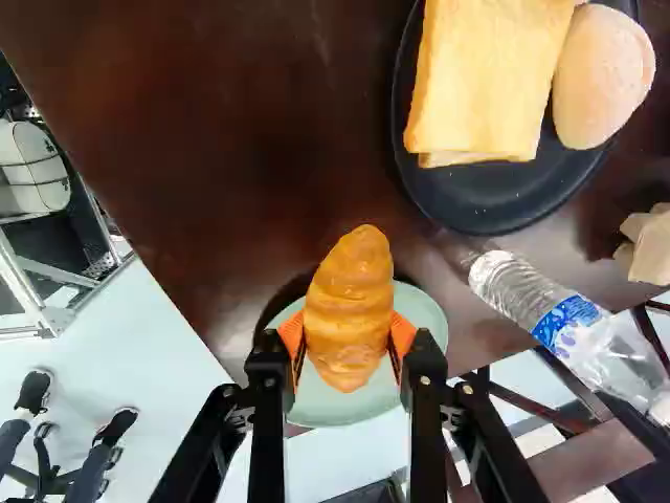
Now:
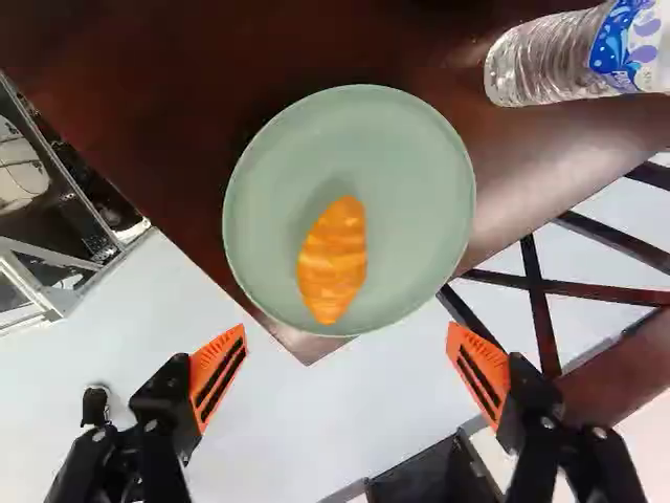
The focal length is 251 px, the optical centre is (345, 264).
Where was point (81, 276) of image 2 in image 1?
[77, 290]
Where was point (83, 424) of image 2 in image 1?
[18, 408]
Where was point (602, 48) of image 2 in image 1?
[541, 331]
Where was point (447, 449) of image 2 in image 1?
[379, 492]
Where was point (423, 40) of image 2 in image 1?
[433, 250]
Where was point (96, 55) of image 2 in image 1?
[198, 230]
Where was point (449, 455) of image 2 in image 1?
[379, 498]
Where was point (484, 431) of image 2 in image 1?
hidden
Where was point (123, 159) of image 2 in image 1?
[192, 293]
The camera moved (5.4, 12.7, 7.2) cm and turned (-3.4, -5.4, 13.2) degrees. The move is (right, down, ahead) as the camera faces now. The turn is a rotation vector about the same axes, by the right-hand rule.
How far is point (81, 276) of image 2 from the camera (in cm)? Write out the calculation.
Match in image 1: (77, 290)
Lens distortion: too large to triangulate
Estimated depth ~ 52.4 cm
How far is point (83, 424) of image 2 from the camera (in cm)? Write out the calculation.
Match in image 1: (18, 408)
Lens distortion: too large to triangulate
Estimated depth ~ 112.8 cm
